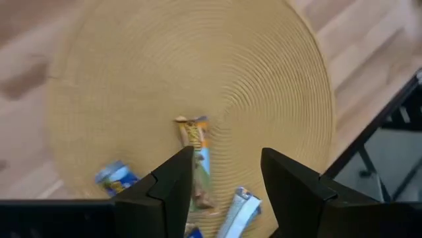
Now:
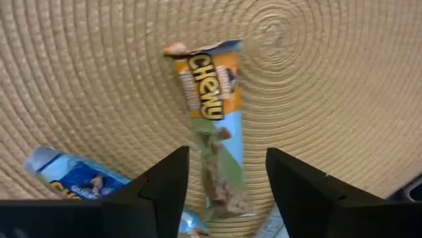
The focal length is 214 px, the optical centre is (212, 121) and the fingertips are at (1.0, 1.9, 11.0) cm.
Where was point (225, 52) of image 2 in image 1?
[202, 120]
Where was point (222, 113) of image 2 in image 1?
[200, 147]
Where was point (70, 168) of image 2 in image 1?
[127, 173]
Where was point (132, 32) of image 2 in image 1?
[160, 109]
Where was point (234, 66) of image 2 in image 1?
[205, 127]
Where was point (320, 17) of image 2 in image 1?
[243, 106]
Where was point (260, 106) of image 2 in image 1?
[217, 147]
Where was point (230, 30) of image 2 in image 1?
[203, 111]
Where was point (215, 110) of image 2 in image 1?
[197, 146]
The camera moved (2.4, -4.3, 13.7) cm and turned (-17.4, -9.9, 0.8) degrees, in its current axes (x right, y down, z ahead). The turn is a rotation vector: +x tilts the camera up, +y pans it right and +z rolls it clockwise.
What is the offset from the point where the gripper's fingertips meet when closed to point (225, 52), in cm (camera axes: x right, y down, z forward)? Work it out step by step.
Match in image 1: (202, 120)
Lens distortion: small, but there's too little parallax to triangulate reliably
Depth ≈ 11.3 cm
Right of the camera = (x − centre x) × depth / focal length = (225 − 212) × 11.3 / 214 = 0.7 cm
Down from the camera = (y − centre y) × depth / focal length = (52 − 121) × 11.3 / 214 = -3.6 cm
Offset = (right, down, depth) − fingertips = (0.7, -3.6, 11.3) − (1.0, 1.9, 11.0) = (-0.3, -5.5, 0.3) cm
If I closed now, would that point be between the fingertips? no
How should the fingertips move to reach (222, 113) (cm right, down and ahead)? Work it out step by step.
Match in image 1: (200, 147)
Lens distortion: small
Without the rotation = (200, 147) rotated by (17.4, 9.9, -0.8) degrees = (237, 81)
Parallax in y = 81 − 113 = -32 px
Pixels from centre = 81 − 121 = -40 px
Depth = (focal length × move down − pixels from centre × move ahead) / parallax = (214 × (-4.3) − (-40) × 13.7) / (-32) = (-920.2 − (-548)) / (-32) = -372.2 / (-32) = 11.6 cm
Right of the camera = (x − centre x) × depth / focal length = (222 − 212) × 11.6 / 214 = 0.5 cm
Down from the camera = (y − centre y) × depth / focal length = (113 − 121) × 11.6 / 214 = -0.4 cm
Offset = (right, down, depth) − fingertips = (0.5, -0.4, 11.6) − (1.0, 1.9, 11.0) = (-0.5, -2.3, 0.6) cm
If I closed now, would that point be between the fingertips? no
